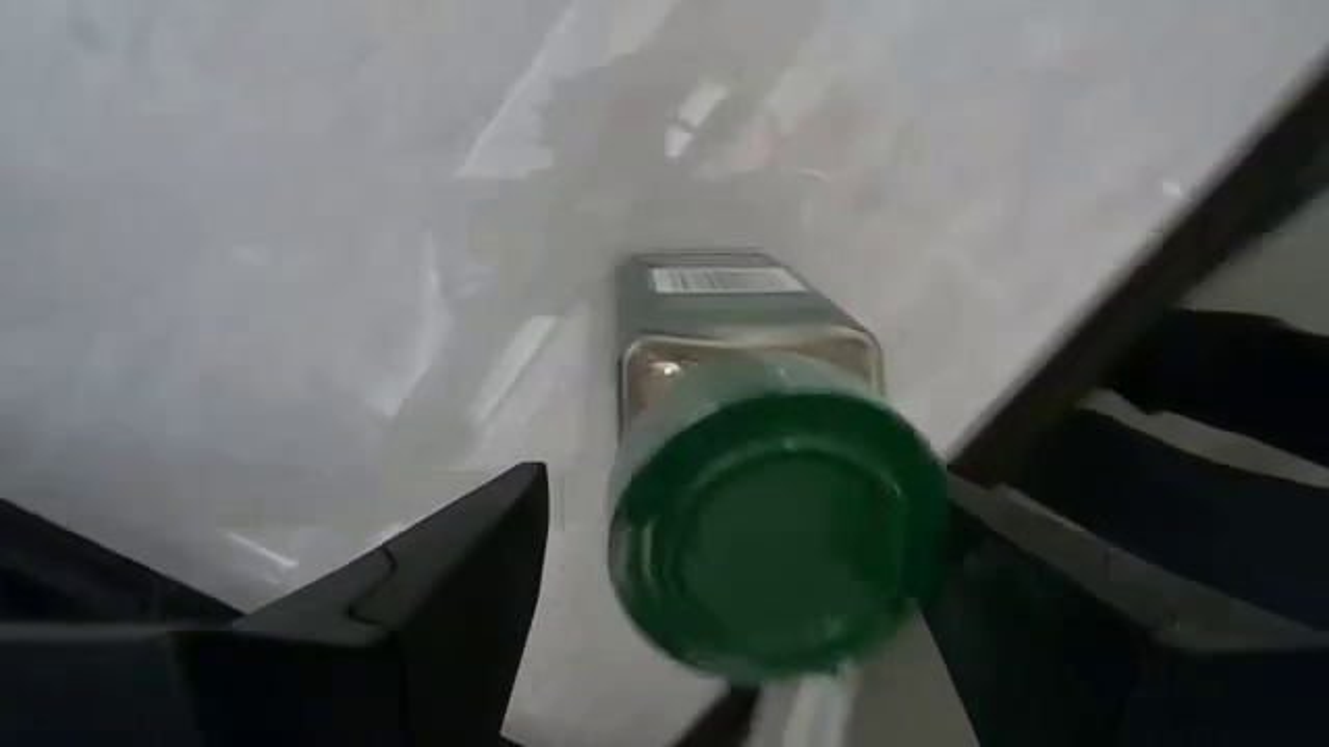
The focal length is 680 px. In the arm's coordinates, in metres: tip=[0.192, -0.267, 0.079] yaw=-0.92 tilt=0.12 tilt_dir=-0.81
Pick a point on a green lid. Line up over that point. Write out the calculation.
Green lid: at (779, 517)
Going straight down, the gripper lands at: (731, 496)
Gap right in the picture ≈ 0.000 m
Gap up in the picture ≈ 0.011 m (measured in the arm's xy plane; from this camera angle, the point appears below the landing spot)
Picture right, in the arm's axes = (cos(yaw), sin(yaw)) = (cos(-0.92), sin(-0.92)) = (0.606, -0.796)
Picture up, in the arm's axes = (-sin(yaw), cos(yaw)) = (0.796, 0.606)
Move = gap right × picture right + gap up × picture up = 0.000 × (0.606, -0.796) + 0.011 × (0.796, 0.606) = (0.009, 0.007) m
Goal = tip + move = (0.192, -0.267) + (0.009, 0.007) = (0.201, -0.260) m
Distance to move = √(0.009² + 0.007²) = 0.011 m
Lined up to begin with (within 0.02 m)? 0.011 < 0.02, so yes
